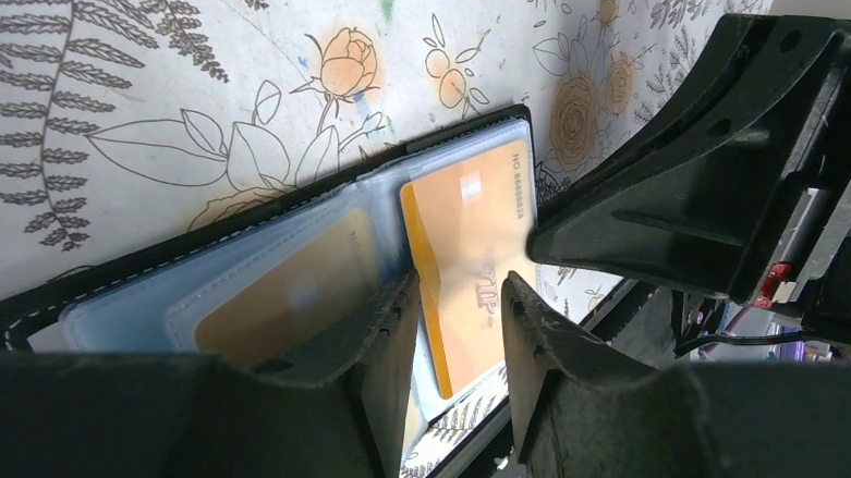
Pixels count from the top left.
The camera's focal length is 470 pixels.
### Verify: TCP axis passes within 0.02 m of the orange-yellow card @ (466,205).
yes

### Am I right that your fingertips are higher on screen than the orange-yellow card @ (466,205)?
no

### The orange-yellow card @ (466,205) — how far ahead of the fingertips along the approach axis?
0.024 m

